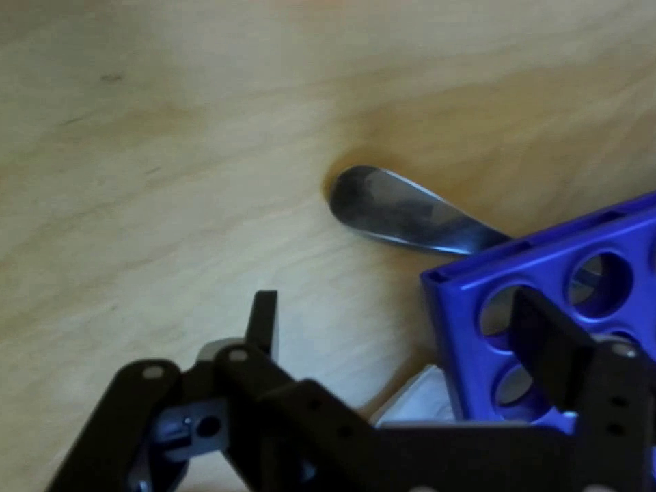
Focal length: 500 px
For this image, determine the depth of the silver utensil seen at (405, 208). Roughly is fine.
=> The silver utensil seen at (405, 208) sits about 8 inches away.
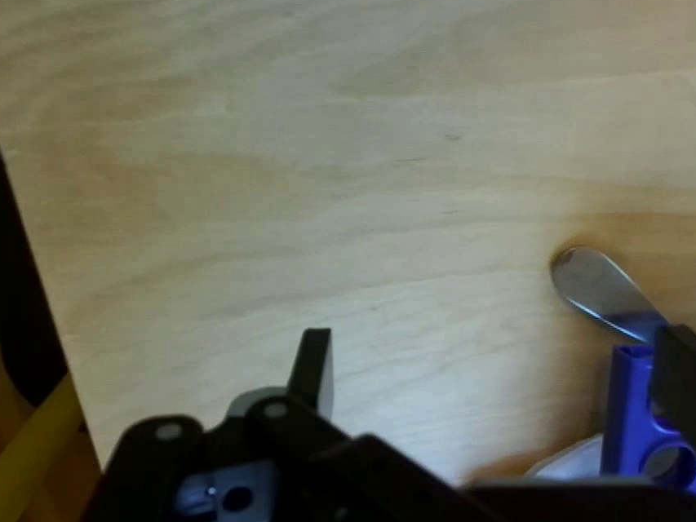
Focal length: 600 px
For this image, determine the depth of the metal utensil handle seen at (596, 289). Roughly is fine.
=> The metal utensil handle seen at (596, 289) sits about 10 inches away.
